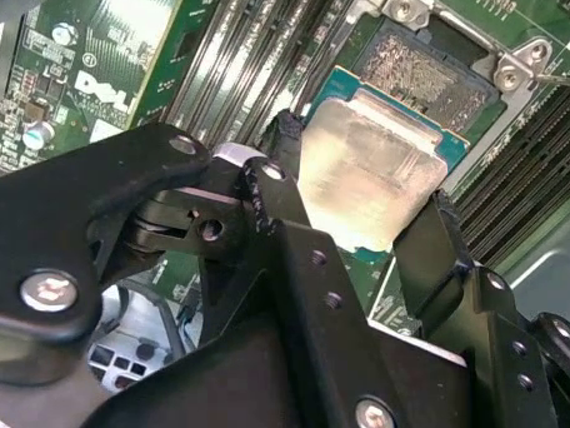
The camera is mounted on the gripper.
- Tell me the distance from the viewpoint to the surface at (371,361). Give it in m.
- 0.070 m
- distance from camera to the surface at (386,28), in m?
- 0.166 m
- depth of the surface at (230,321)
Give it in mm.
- 95 mm
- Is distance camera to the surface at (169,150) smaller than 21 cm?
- yes
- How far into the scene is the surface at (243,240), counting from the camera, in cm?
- 10.9 cm
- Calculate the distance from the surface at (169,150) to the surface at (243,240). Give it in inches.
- 1.0 in
